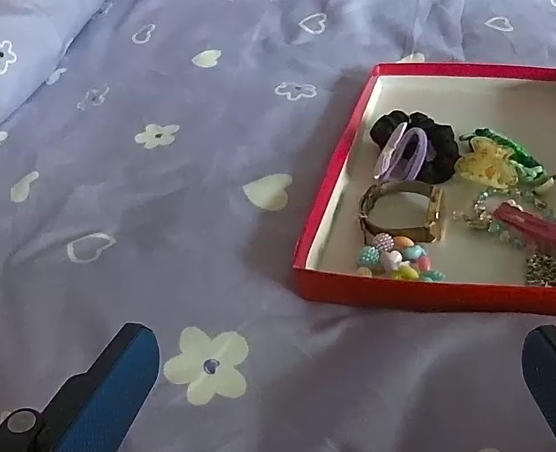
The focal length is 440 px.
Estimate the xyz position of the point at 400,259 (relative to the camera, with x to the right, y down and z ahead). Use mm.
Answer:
(71, 20, 248)

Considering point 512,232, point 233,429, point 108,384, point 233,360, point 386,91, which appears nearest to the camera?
point 108,384

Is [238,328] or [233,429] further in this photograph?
[238,328]

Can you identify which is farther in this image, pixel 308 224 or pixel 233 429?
pixel 308 224

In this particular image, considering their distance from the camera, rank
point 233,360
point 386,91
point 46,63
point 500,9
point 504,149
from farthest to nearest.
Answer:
point 46,63 > point 500,9 > point 386,91 > point 504,149 > point 233,360

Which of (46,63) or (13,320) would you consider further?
(46,63)

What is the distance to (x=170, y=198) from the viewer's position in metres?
0.325

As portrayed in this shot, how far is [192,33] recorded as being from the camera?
0.540 meters

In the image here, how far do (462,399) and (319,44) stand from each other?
442 millimetres

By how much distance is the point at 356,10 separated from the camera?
0.505 metres

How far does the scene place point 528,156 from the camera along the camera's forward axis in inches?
11.48

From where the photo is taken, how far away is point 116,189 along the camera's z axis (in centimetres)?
34.3

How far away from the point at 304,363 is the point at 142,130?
0.295m

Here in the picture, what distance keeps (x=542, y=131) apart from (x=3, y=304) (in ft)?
1.476

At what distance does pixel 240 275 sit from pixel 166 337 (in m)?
0.060

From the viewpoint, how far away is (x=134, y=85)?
1.573ft

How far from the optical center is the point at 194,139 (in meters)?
0.384

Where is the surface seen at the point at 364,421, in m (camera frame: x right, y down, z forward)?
(0.035, 0.085, 0.172)

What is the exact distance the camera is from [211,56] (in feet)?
1.640

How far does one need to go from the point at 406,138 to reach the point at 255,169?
0.118 m

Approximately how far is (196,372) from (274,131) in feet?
0.757

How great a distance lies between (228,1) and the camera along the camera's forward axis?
554 millimetres

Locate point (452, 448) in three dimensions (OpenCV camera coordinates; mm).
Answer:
(67, 92, 150)
